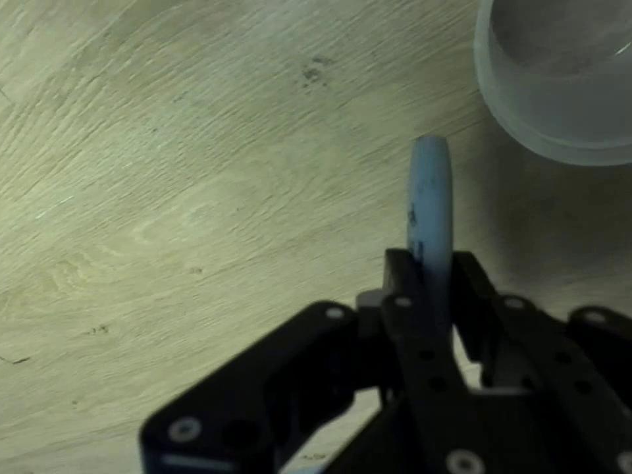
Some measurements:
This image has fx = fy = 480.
- lens-to-point at x=573, y=55 distance: 10in
- measured depth of the point at x=390, y=76: 11in
- the point at x=7, y=455/the point at x=133, y=83 farther from lens: the point at x=7, y=455
